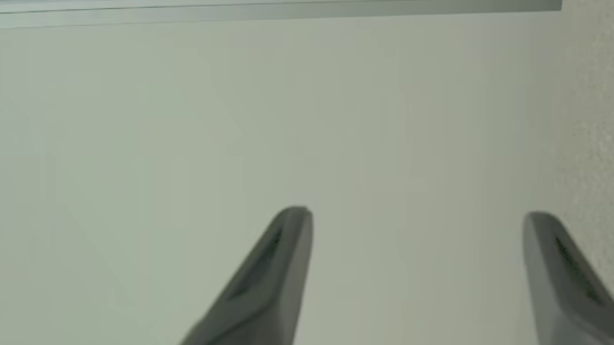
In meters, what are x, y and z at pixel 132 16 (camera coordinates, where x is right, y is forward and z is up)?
(-0.199, 0.710, 0.182)

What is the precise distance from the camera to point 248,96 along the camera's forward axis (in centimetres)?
75.1

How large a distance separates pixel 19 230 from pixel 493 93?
71.9 cm

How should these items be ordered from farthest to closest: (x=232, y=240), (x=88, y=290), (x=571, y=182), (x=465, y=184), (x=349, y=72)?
(x=88, y=290) > (x=232, y=240) > (x=465, y=184) > (x=349, y=72) > (x=571, y=182)

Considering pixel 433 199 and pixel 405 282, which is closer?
pixel 433 199

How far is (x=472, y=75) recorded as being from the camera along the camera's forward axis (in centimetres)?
69.5

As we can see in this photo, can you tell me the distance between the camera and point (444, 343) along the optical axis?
98.9cm

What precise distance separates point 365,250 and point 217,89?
1.088 ft

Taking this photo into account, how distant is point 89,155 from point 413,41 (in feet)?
1.52

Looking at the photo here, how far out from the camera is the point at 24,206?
2.909 ft

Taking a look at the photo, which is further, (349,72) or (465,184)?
(465,184)

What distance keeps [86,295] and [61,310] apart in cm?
6.2

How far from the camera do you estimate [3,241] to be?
92.8 cm

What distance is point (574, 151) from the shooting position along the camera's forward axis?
0.996 feet

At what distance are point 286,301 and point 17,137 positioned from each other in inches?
32.37

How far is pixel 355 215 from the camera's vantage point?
842 mm

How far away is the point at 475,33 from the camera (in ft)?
2.19

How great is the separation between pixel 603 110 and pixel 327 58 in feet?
1.58

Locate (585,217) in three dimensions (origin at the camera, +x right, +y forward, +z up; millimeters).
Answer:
(153, 285, -25)

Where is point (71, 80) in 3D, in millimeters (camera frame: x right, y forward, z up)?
(-287, 766, 113)

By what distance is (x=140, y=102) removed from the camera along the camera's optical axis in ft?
2.54

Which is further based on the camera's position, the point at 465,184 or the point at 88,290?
the point at 88,290

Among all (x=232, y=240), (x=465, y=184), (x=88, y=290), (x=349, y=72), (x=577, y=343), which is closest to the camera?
(x=577, y=343)
